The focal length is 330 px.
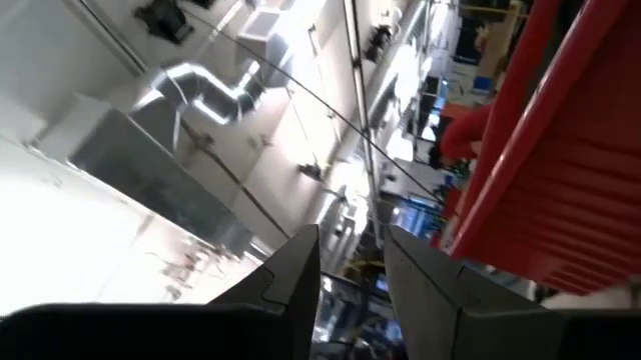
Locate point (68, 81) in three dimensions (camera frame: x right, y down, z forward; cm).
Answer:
(-147.2, -58.5, 188.4)

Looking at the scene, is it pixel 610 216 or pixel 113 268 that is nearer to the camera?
pixel 610 216

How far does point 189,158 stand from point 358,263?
6.416 feet

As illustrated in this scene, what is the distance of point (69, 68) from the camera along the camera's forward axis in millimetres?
1871

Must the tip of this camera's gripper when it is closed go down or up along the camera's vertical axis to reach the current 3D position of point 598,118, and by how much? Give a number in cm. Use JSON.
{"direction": "up", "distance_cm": 6.6}

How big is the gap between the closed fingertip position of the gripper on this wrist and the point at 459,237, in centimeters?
42.5

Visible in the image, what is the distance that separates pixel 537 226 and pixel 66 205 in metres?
2.490

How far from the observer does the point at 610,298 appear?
1.527 feet

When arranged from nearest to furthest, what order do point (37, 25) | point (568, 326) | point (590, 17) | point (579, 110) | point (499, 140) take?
point (568, 326) < point (590, 17) < point (579, 110) < point (499, 140) < point (37, 25)

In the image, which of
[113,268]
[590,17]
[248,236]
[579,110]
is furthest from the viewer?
[248,236]

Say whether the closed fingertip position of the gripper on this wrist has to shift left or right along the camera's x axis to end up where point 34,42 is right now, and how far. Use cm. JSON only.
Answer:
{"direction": "left", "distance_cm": 152.4}

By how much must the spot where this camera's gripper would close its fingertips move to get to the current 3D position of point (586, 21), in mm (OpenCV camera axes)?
(142, -113, 81)

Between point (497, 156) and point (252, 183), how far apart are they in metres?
3.195

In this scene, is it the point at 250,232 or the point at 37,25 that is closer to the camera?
the point at 37,25

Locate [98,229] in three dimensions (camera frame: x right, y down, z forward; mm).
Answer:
(-1547, 323, 2247)

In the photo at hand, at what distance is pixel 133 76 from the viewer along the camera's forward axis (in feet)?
7.125

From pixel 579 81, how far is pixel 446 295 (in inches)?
9.38

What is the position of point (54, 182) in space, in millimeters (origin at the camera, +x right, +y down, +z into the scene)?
(-1615, -1, 1959)

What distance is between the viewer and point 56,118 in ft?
6.174

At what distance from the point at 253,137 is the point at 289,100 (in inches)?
26.88

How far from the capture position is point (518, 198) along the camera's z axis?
0.360 metres

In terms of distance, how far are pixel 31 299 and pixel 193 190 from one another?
1.139 metres

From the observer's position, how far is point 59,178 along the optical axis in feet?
6.481

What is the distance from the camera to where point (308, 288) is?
83 mm

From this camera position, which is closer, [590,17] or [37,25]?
[590,17]

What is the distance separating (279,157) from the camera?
3970mm

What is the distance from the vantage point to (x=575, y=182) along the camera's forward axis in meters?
0.309
